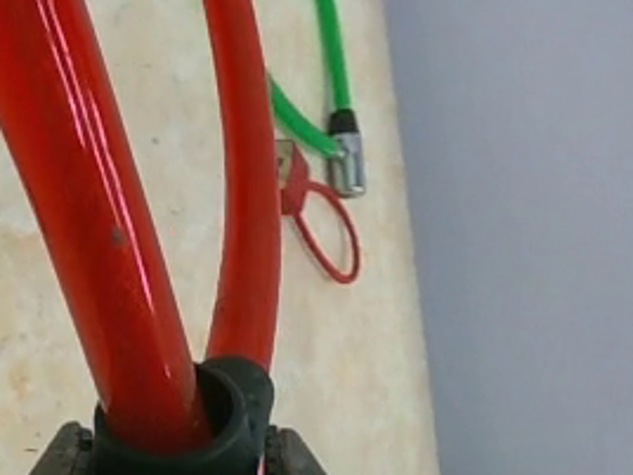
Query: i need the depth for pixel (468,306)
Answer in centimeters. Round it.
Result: 83 centimeters from the camera.
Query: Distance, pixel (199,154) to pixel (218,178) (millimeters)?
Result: ~20 millimeters
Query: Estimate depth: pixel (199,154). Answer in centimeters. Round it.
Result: Roughly 47 centimeters from the viewpoint.
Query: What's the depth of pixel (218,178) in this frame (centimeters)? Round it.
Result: I'd estimate 48 centimeters.
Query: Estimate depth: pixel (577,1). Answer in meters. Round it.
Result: Somewhere near 0.81 meters.
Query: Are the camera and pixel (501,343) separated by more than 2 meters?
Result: no
